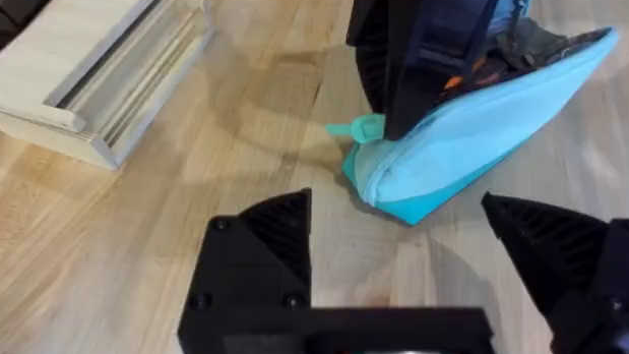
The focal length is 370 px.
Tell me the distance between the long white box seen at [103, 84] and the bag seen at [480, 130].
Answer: Just about 291 millimeters.
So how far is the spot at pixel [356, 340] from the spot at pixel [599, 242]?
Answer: Somewhere around 118 millimeters.
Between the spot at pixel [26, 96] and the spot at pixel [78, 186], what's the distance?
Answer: 76 millimeters or so.
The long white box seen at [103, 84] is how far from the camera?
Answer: It's about 300 millimeters away.
